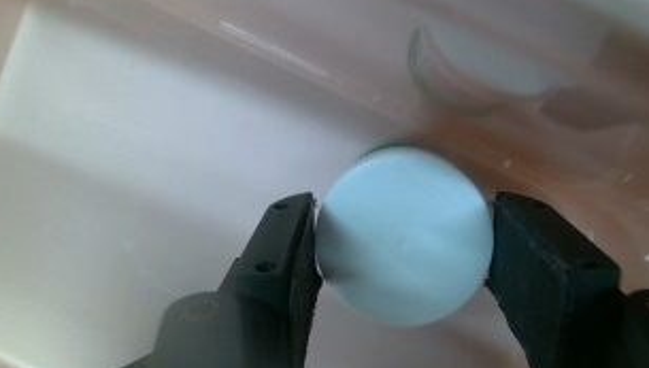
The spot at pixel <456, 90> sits 14.6 cm from the camera.
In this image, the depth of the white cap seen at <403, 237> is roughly 8.8 cm.
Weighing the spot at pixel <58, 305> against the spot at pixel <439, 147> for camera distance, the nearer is the spot at pixel <439, 147>.
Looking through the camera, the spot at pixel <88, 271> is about 17.3 cm away.
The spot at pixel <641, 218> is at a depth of 14.3 cm.
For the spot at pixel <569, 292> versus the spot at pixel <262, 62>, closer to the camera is the spot at pixel <569, 292>.
